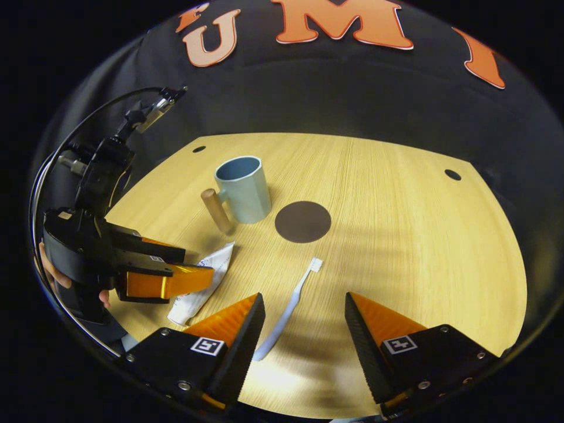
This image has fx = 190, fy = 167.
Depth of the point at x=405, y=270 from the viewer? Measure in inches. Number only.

7.8

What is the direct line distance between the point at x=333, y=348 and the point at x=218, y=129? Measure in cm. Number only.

85.6

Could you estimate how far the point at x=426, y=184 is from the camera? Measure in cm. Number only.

32.2

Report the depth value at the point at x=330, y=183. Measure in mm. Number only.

358

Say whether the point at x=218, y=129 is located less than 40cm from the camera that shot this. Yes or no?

No

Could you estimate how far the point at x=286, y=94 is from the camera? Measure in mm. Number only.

487

